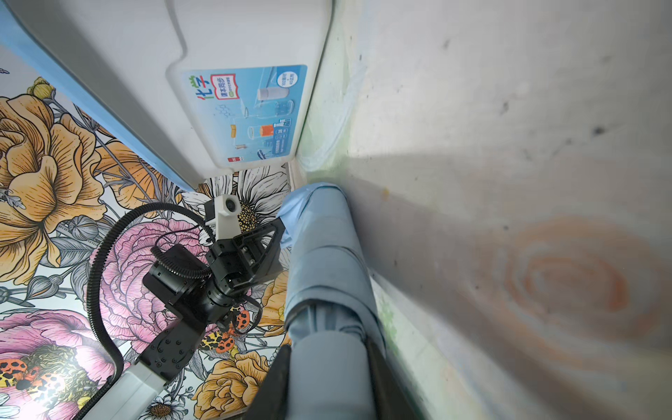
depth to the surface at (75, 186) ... 0.489m
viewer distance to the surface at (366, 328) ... 0.094m
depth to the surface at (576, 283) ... 0.060m
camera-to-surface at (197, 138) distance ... 0.256m
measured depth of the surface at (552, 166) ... 0.061m
